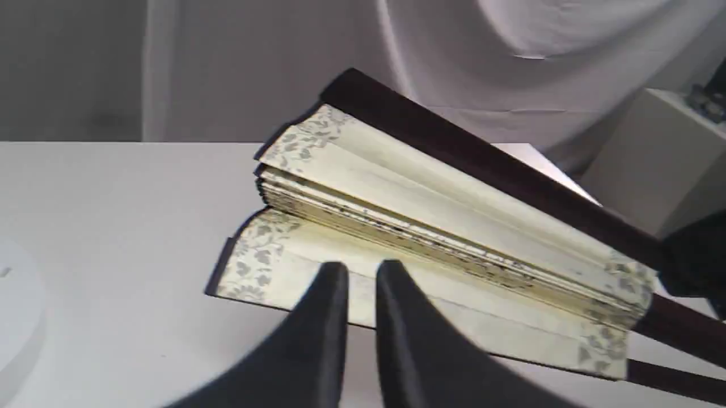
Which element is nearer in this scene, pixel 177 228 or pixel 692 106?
pixel 177 228

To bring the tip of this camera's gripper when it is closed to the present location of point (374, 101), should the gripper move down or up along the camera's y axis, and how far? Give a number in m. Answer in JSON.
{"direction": "up", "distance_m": 0.055}

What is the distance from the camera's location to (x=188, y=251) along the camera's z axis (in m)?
0.387

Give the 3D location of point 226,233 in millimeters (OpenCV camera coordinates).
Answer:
(-107, 48, 416)

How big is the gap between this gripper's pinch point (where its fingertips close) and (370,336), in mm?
266

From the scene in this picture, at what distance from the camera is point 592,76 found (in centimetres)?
179.7

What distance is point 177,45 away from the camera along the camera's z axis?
1170mm

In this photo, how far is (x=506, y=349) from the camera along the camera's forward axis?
0.174 meters

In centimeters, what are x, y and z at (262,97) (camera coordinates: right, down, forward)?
(-24.5, -19.9, 132.8)

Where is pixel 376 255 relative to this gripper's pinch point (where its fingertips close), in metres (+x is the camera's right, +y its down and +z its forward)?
(0.005, -0.002, 0.049)

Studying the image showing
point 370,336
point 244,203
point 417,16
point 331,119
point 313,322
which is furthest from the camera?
point 417,16

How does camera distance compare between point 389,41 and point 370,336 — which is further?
point 389,41

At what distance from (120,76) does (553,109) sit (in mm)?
1401

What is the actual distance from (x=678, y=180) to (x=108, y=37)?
185.2cm

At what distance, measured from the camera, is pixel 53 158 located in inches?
16.71

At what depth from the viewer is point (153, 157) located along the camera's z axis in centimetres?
46.6

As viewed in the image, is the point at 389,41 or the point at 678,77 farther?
the point at 678,77

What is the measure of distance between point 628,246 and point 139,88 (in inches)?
45.75

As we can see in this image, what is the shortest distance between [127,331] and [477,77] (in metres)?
1.431

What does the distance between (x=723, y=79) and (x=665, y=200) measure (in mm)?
763

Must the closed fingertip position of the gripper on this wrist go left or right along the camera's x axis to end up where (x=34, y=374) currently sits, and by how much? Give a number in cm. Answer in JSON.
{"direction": "left", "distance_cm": 17.7}

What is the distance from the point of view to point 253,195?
1.527 ft

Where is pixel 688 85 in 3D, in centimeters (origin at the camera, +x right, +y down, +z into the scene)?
(132.7, -35.5, 206.3)

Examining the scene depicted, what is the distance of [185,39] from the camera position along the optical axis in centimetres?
117.2

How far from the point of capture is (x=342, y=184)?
159mm

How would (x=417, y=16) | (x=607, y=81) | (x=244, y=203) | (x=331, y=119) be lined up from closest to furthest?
1. (x=331, y=119)
2. (x=244, y=203)
3. (x=417, y=16)
4. (x=607, y=81)

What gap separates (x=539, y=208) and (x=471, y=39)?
1393mm
